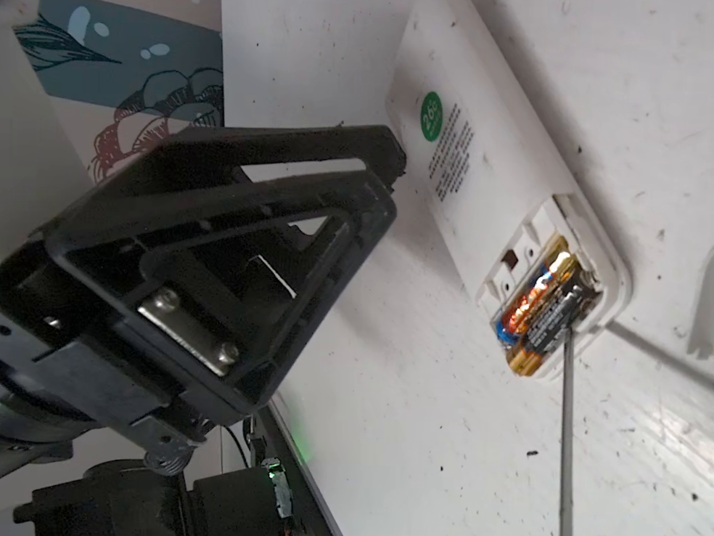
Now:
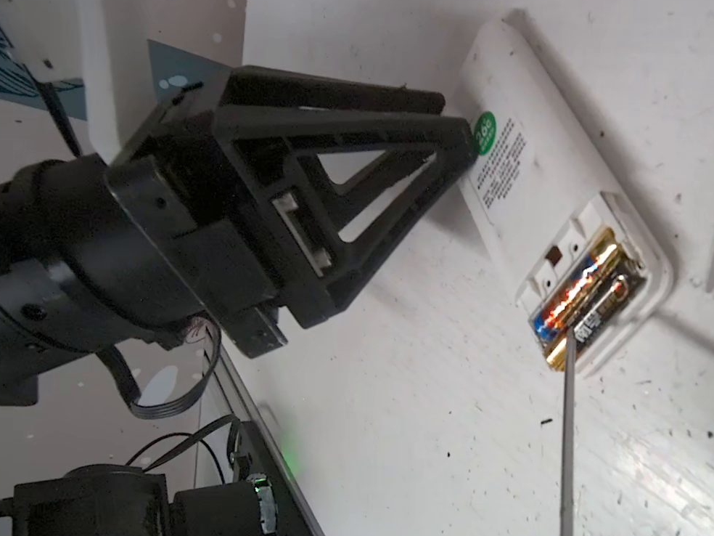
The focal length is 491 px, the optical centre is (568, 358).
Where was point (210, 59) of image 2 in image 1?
[191, 24]
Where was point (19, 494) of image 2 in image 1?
[38, 499]
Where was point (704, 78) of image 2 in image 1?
[689, 97]
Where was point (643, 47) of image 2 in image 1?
[623, 51]
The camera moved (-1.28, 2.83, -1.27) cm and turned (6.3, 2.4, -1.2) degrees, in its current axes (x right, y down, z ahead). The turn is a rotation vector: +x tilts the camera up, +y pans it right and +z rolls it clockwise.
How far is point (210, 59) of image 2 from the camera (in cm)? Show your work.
Match in image 1: (191, 24)
Lens distortion: small, but non-square pixels can throw off triangulation
Estimated depth ≈ 51.5 cm
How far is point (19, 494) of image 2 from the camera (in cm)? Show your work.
Match in image 1: (38, 499)
Lens distortion: small, but non-square pixels can throw off triangulation
Estimated depth ≈ 29.9 cm
